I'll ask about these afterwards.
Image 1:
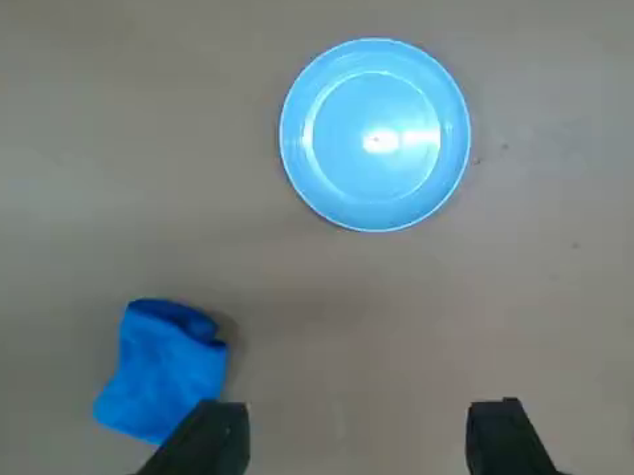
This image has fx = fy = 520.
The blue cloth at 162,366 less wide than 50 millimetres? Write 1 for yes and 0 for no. 0
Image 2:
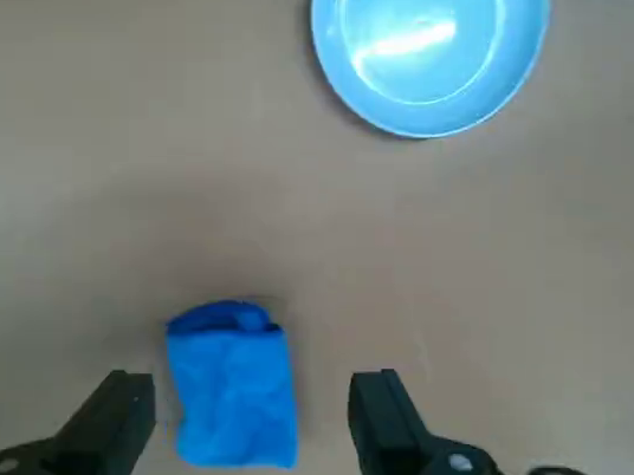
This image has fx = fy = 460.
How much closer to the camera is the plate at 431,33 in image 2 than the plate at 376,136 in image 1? 157 millimetres
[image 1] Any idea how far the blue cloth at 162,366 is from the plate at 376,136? 337 millimetres
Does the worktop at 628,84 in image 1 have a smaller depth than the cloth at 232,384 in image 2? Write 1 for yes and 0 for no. 0
